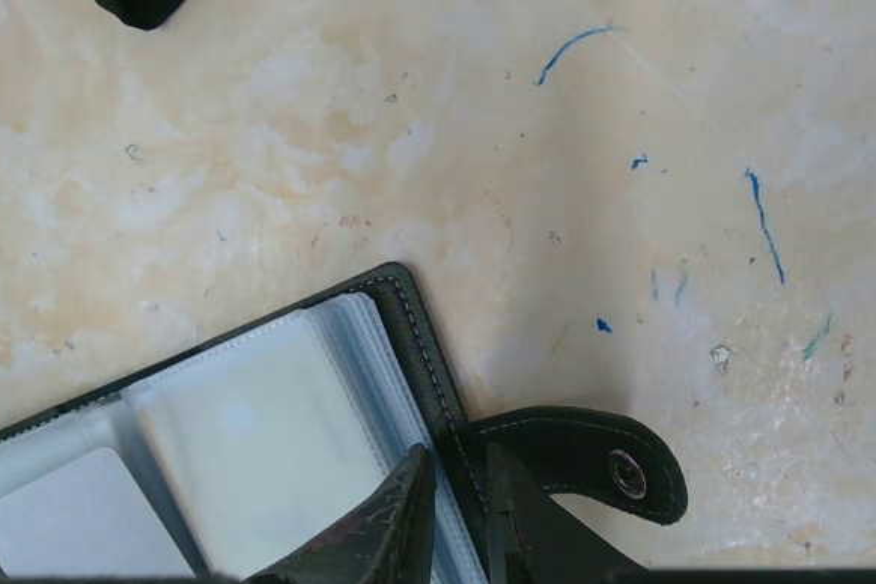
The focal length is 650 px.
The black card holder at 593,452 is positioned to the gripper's right.
